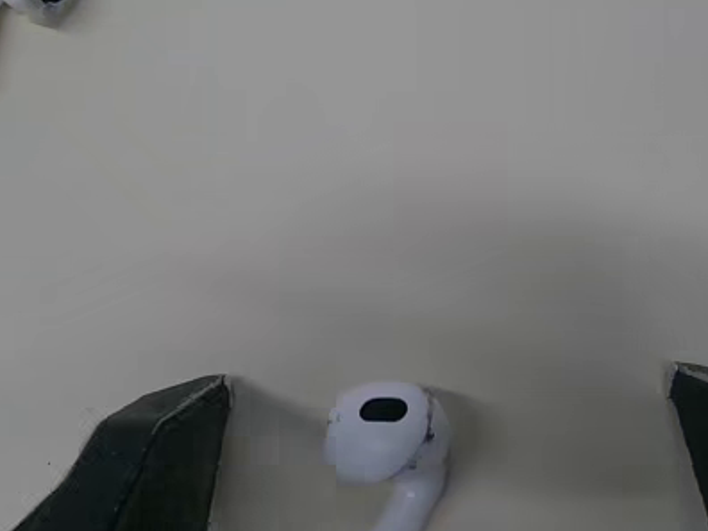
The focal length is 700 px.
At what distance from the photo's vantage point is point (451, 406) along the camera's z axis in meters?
0.10

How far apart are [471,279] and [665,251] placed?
2.8 cm

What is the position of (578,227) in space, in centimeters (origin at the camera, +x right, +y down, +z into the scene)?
(3.2, -0.5, 10.0)

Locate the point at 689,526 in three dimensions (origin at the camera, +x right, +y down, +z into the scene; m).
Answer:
(0.046, 0.035, 0.090)

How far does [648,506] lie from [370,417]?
0.135 ft

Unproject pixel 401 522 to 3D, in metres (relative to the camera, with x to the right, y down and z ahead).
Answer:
(0.006, 0.034, 0.091)

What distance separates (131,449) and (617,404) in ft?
0.21

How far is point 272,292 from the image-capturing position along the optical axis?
0.341ft

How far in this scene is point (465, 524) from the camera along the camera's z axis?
0.09 meters

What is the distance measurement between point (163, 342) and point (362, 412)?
0.04m

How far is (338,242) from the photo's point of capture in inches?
4.09

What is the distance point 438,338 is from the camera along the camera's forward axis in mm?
100

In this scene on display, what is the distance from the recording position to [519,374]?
0.10 metres

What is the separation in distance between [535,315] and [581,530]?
0.100 feet

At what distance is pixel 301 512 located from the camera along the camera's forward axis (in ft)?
0.32

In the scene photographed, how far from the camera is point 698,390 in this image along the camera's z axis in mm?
88

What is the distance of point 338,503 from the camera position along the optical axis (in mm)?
97
